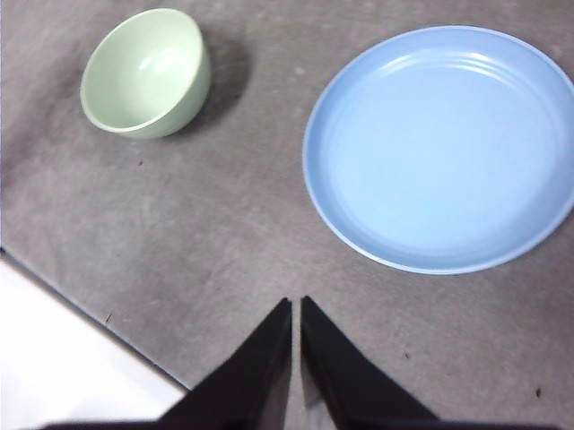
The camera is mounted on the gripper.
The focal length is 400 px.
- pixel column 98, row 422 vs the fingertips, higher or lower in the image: lower
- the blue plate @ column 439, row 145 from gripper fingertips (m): 0.248
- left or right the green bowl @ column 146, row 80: left
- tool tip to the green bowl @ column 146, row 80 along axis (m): 0.351
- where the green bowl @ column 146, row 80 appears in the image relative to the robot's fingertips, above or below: above
